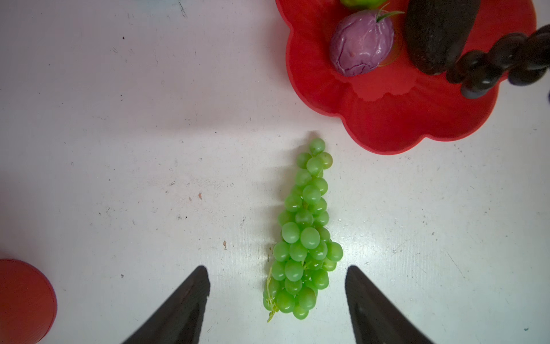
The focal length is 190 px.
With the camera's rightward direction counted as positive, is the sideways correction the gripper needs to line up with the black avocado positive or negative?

Positive

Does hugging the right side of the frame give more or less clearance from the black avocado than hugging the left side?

Less

